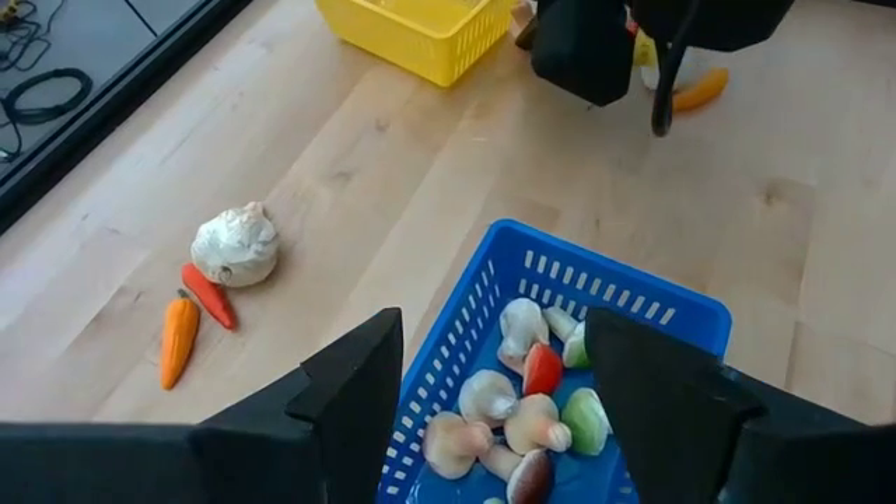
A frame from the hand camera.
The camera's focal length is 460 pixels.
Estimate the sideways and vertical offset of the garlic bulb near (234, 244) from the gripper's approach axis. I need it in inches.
It's 5 inches left and 1 inch down in the gripper's frame.
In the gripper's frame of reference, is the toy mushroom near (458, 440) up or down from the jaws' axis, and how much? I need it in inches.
Shift 4 inches down.
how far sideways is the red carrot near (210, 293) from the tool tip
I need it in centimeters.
Something like 15 centimeters left.
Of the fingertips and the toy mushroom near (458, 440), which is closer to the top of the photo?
The fingertips are closer to the top edge than the toy mushroom near (458, 440).
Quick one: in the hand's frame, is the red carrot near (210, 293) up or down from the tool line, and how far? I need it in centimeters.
The TCP, moving up or down in gripper coordinates to center on the red carrot near (210, 293), needs to go 6 centimeters down.
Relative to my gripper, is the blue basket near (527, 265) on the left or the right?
For the blue basket near (527, 265), it's right.
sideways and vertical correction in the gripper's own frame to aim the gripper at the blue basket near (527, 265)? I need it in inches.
Shift 1 inch right and 1 inch down.
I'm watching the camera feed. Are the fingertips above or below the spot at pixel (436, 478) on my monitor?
The fingertips appear above the spot at pixel (436, 478) in the camera image.
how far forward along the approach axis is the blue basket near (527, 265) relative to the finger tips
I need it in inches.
5 inches in the pointing direction.
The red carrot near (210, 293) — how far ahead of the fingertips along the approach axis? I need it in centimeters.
15 centimeters more.
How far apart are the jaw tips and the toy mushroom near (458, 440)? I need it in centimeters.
The toy mushroom near (458, 440) is 12 centimeters away.
